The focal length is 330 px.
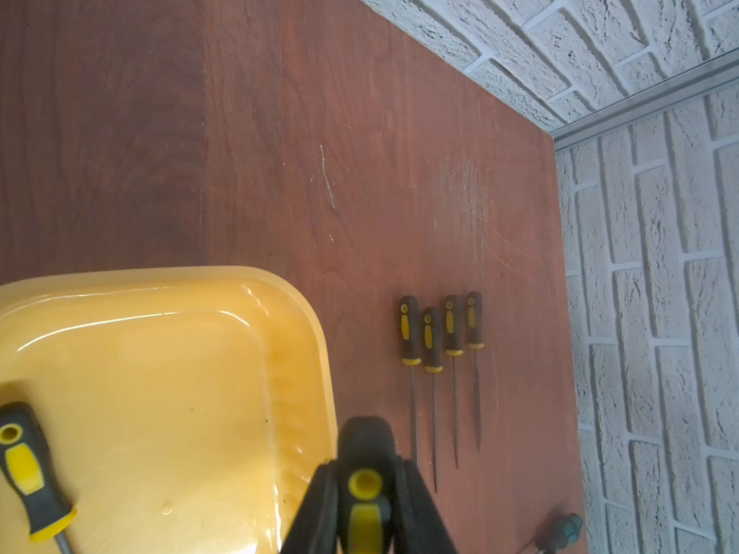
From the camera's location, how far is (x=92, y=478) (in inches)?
6.85

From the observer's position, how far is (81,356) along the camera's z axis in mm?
177

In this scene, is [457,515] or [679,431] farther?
[679,431]

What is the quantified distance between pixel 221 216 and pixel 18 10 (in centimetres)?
14.0

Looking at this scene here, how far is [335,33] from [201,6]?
0.399ft

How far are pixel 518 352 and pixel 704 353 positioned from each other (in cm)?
28.7

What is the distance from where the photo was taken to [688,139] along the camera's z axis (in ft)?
1.697

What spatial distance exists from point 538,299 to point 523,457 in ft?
0.703

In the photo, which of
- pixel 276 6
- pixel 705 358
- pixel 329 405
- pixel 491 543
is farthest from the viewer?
pixel 705 358

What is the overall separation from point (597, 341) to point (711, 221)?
23.3 cm

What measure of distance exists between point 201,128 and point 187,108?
14 millimetres

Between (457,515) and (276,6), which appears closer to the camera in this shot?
(276,6)

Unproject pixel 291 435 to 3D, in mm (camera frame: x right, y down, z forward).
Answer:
(-52, 99, 220)

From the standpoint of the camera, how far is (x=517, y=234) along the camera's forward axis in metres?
0.496

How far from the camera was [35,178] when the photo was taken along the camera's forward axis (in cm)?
17.8

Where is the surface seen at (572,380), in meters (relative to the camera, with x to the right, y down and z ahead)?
(0.343, 0.164, 0.562)

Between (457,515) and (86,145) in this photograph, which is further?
(457,515)

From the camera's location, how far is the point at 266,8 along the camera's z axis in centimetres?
27.7

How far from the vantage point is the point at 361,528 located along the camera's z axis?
0.075 m

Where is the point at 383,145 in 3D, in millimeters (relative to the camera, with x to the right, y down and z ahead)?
(14, -125, 342)

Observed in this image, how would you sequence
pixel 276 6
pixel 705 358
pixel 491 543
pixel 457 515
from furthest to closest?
pixel 705 358 > pixel 491 543 > pixel 457 515 > pixel 276 6

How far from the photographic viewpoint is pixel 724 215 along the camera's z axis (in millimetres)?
482

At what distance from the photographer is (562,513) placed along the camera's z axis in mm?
500
